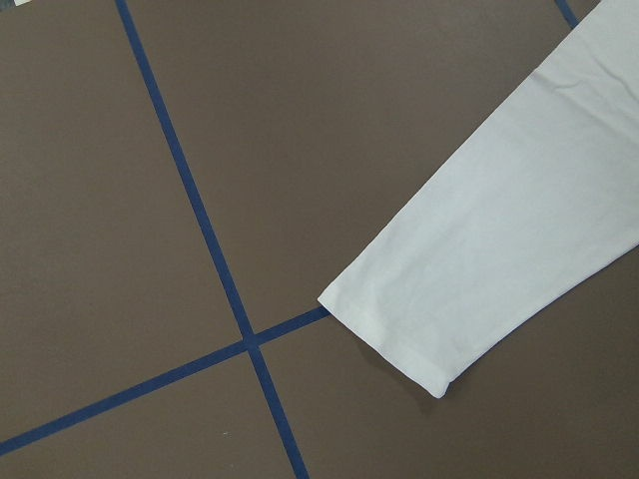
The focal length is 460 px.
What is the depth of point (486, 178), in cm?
41.9
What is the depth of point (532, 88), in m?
0.44
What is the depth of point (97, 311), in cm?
39.9
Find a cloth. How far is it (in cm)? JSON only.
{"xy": [531, 207], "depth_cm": 41.3}
